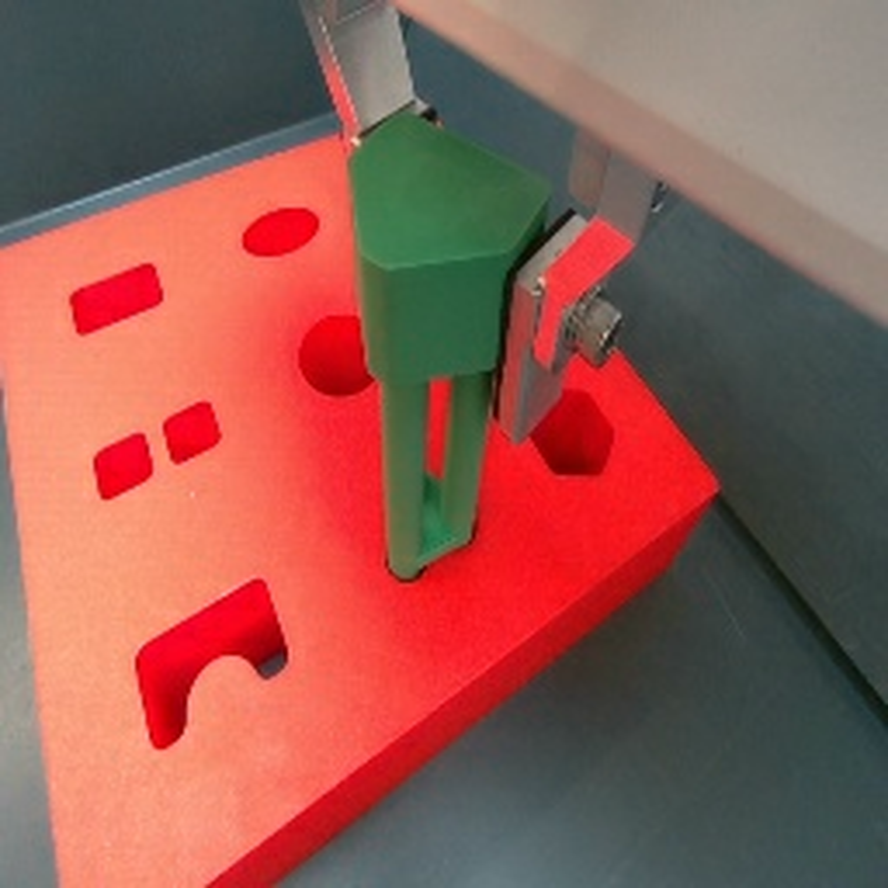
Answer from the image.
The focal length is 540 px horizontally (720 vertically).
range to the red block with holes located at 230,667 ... 6 inches.
